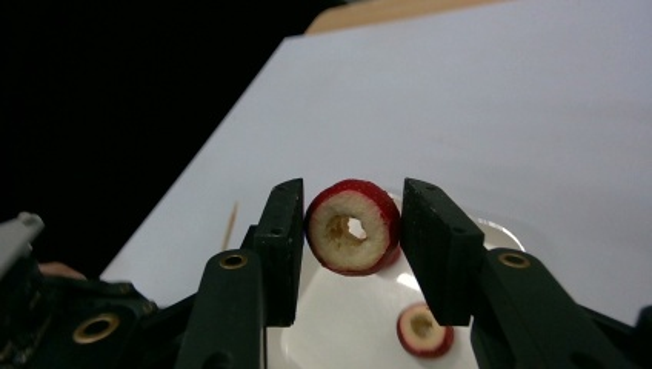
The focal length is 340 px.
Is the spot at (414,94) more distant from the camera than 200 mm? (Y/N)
Y.

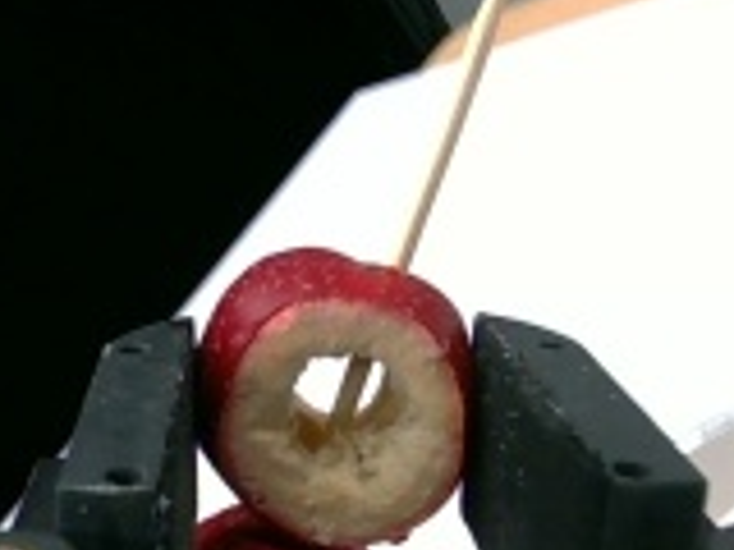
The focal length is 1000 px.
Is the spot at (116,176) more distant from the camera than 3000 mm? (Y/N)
N.

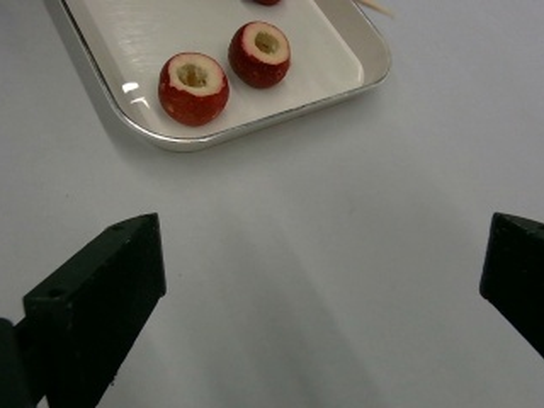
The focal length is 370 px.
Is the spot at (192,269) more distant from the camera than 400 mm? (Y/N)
N.

